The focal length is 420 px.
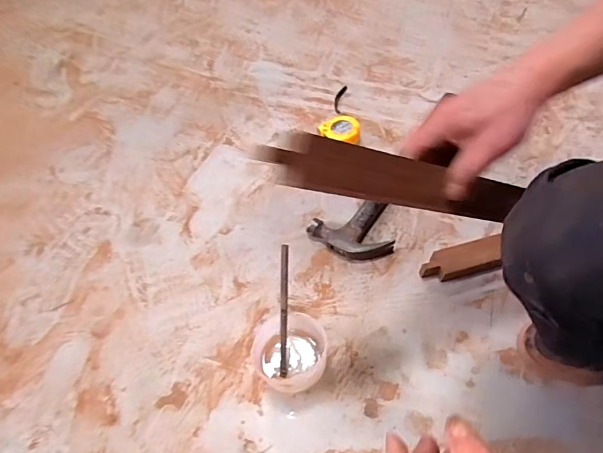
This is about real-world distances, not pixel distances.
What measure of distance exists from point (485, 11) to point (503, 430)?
0.902m

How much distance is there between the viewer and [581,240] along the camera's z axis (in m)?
0.254

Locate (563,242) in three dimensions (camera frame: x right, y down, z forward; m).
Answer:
(0.164, 0.010, 0.259)

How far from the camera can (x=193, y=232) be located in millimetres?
711

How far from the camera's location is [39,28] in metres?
1.037

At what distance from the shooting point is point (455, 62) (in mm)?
891

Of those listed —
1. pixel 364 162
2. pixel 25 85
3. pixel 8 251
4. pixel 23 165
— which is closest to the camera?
pixel 364 162

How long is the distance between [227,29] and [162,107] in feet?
0.898

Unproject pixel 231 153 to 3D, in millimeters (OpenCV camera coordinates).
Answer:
(-135, -140, 799)

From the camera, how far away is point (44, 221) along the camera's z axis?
0.739 metres

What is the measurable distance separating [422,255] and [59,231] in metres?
0.622

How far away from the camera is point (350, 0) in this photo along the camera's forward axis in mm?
1026

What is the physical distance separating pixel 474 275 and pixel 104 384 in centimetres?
56.8

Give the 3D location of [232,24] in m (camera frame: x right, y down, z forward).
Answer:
(-0.167, -0.484, 0.997)

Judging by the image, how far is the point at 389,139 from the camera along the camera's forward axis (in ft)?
2.601

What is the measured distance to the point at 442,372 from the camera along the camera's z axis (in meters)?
0.572

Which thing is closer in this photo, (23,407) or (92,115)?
(23,407)

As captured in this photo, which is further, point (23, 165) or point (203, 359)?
point (23, 165)

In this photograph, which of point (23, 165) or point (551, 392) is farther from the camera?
point (23, 165)

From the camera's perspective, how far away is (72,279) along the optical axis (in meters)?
0.679

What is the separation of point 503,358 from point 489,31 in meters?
0.737

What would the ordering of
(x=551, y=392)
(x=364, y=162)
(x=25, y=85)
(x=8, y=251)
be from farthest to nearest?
(x=25, y=85) > (x=8, y=251) > (x=551, y=392) > (x=364, y=162)

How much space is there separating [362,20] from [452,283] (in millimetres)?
674
